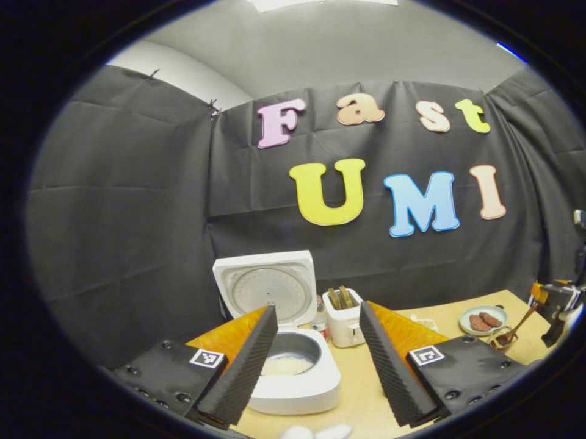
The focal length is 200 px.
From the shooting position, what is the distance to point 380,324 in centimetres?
9.8

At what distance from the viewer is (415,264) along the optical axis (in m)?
0.793

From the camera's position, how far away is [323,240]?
937 mm

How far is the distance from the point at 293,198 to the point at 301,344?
0.752m

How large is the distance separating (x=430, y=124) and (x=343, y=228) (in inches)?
32.82

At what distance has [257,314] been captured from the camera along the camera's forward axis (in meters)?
0.130

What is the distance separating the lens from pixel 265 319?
0.121 m

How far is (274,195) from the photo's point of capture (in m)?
1.021

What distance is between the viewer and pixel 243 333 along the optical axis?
100mm

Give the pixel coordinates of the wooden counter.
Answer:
(364, 390)

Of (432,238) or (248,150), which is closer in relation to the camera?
(432,238)

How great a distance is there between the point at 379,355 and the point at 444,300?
107.8cm

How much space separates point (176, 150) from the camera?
0.940 meters

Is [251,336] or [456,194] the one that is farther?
[456,194]

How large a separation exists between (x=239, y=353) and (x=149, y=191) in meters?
1.017

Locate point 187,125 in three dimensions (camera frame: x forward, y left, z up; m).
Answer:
(1.000, 0.716, 0.692)

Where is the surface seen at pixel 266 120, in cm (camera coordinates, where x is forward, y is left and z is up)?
(108.6, 18.7, 71.2)

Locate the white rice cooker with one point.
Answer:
[291, 372]

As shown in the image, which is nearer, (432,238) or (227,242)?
(432,238)
